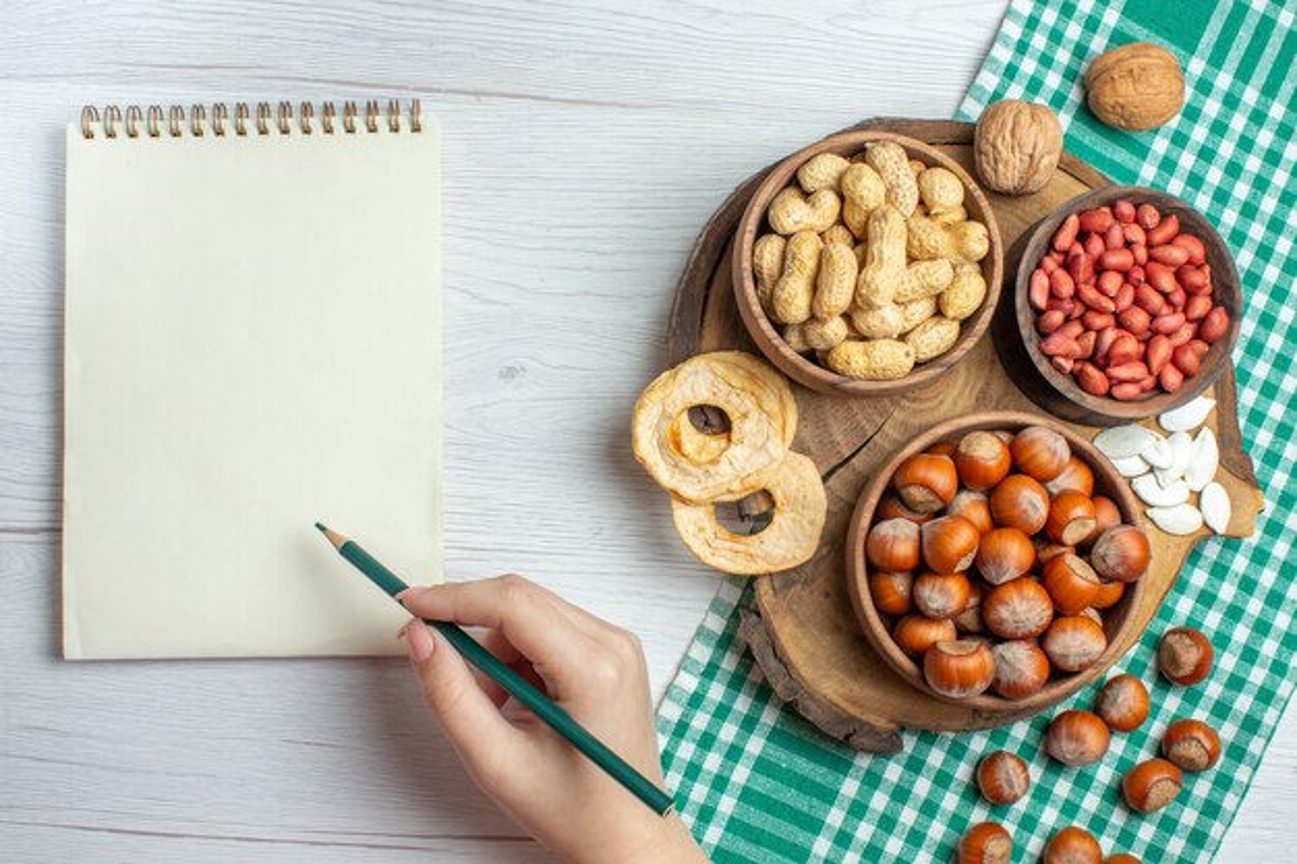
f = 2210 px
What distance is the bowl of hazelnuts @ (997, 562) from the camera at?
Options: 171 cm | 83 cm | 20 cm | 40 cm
83 cm
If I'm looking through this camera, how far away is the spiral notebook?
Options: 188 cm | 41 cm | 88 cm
88 cm
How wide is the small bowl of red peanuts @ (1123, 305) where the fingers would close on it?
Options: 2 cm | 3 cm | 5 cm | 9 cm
9 cm
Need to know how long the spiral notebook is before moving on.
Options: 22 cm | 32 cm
22 cm
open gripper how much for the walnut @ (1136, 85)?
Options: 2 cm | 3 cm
3 cm
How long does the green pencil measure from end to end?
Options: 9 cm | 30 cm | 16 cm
16 cm
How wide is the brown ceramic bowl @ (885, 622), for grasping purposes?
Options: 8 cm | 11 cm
11 cm
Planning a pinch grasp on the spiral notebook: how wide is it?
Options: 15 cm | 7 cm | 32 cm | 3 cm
15 cm
